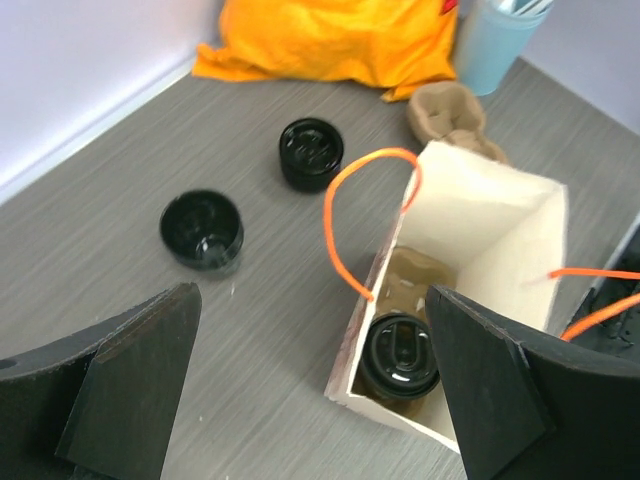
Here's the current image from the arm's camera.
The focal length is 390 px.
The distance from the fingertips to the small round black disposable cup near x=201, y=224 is thirty-eight centimetres.
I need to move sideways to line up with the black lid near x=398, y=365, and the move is eight centimetres to the right.
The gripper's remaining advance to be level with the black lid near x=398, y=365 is seven centimetres.
